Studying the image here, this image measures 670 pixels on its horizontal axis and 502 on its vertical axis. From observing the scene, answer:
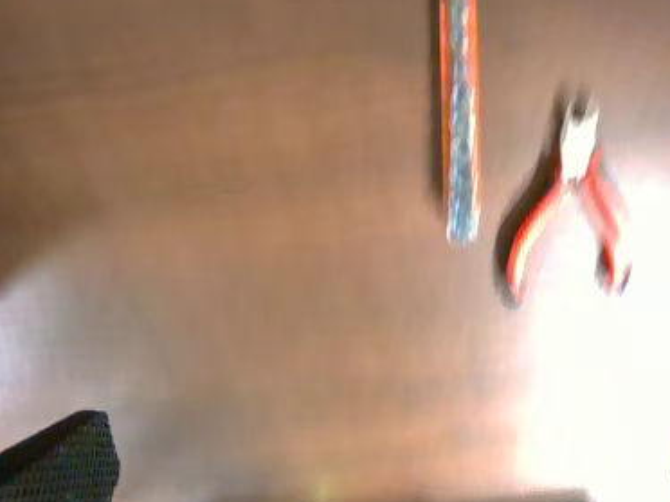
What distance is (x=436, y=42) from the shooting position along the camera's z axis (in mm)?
268

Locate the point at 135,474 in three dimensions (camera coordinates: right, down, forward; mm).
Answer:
(-135, 153, 422)

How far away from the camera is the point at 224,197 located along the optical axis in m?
0.318

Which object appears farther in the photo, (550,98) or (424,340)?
(424,340)

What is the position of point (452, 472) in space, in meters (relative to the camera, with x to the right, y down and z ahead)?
(0.080, 0.149, 0.390)

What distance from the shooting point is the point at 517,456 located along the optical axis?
0.378 meters

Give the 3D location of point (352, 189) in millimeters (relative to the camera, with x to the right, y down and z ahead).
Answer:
(10, -32, 307)

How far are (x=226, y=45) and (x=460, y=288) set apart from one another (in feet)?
0.580

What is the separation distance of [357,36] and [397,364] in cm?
19.1

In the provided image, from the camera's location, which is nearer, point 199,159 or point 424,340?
point 199,159

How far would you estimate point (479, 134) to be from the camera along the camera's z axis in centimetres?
28.5

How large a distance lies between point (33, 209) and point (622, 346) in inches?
13.47

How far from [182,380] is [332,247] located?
0.136 m

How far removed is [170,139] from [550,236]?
206 mm

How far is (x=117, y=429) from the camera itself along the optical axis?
1.325 feet

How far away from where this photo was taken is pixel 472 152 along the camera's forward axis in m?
0.289

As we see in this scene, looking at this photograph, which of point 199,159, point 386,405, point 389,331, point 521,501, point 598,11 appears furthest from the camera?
point 521,501

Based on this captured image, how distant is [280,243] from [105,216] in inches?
3.78

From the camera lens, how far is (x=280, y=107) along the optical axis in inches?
11.49

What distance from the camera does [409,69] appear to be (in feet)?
0.904

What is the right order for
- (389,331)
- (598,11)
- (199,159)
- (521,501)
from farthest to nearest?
(521,501) → (389,331) → (199,159) → (598,11)

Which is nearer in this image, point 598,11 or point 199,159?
point 598,11

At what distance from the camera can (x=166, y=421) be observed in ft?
1.302
